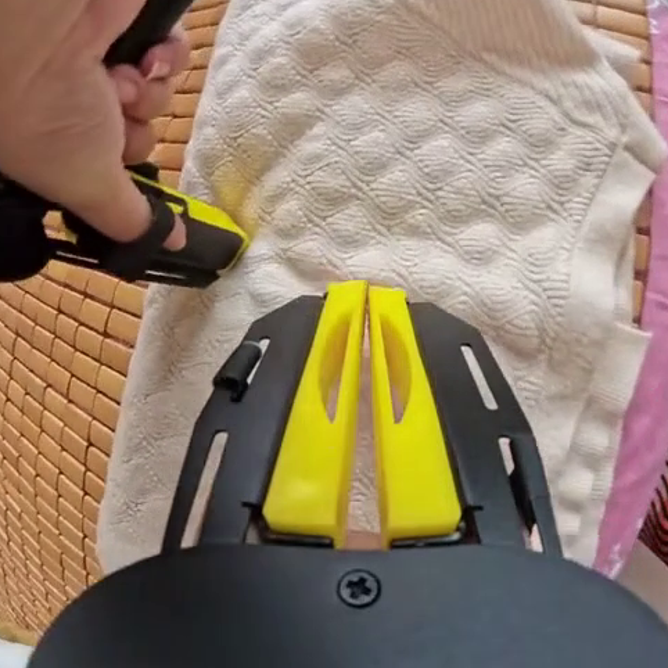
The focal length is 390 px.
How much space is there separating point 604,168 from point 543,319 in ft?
0.329

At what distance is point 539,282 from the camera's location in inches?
7.66

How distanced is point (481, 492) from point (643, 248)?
21.0cm

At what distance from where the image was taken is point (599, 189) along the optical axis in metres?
0.182

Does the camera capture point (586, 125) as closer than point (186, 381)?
Yes

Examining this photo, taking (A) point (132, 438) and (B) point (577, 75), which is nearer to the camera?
(B) point (577, 75)

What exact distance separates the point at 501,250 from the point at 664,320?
4.67 inches

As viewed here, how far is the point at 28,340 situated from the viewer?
0.376 m

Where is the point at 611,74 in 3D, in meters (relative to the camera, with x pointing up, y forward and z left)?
(0.162, 0.170, -0.176)

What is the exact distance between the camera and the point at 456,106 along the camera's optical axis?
20.9 centimetres

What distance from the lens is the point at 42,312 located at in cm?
36.7

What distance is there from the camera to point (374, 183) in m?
0.226

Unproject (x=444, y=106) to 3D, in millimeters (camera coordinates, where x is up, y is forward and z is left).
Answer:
(142, 211, -68)

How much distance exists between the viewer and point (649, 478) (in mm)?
201

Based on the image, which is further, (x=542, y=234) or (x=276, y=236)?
(x=276, y=236)

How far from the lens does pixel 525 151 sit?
197 mm

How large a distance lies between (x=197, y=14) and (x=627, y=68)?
0.406 m

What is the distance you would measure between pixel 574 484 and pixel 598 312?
9.9 centimetres

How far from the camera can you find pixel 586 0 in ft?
0.604

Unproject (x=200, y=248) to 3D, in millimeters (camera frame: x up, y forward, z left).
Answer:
(47, 213, 77)

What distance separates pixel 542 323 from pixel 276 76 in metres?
0.224
